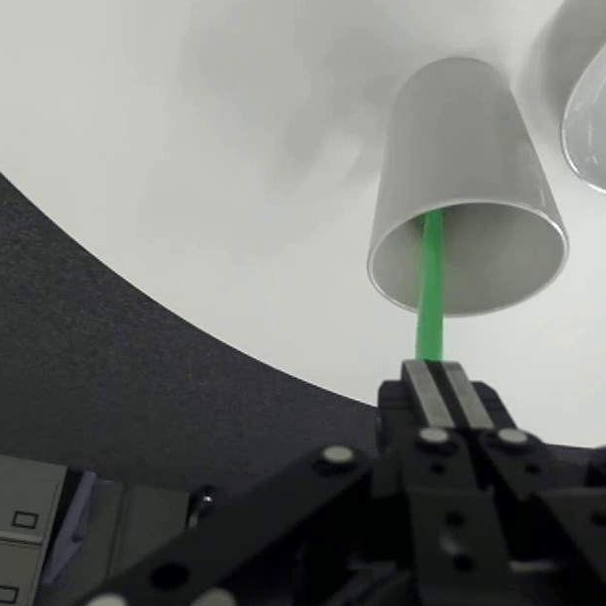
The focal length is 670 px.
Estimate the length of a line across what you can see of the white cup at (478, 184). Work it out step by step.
Real size ≈ 12.2 cm
Opposite edges: (458, 314), (496, 70)
Size in the image = sqrt((496 - 458)^2 + (314 - 70)^2) = 247 px
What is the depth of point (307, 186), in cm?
41.8
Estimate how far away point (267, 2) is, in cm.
31.5
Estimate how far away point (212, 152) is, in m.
0.40
